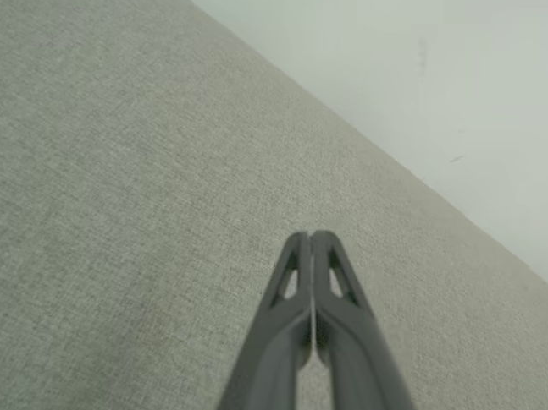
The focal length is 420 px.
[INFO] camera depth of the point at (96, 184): 7.5 inches
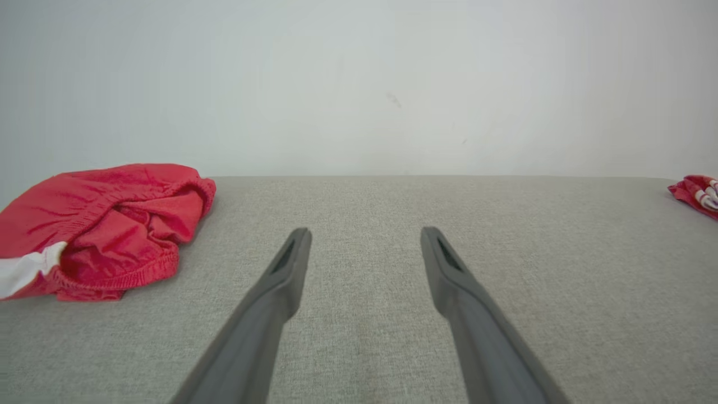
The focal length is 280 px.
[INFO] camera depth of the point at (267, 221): 11.4 inches
